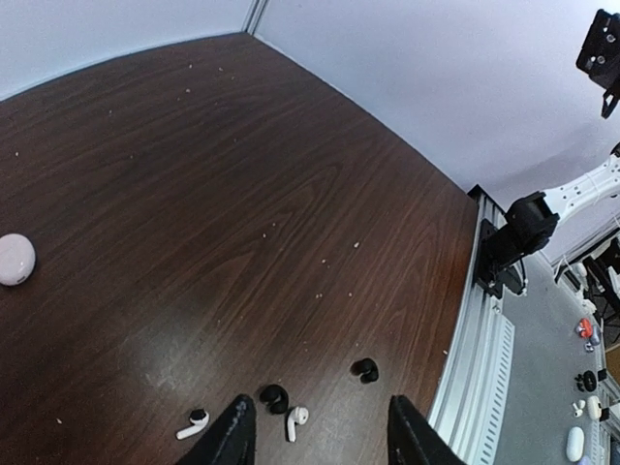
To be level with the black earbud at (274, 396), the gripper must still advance 120 mm.
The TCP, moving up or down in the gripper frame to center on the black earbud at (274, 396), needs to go 143 mm down.
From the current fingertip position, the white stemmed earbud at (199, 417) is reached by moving 97 mm to the left, 132 mm down and 82 mm forward.
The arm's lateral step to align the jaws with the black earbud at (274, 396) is 41 mm to the left.
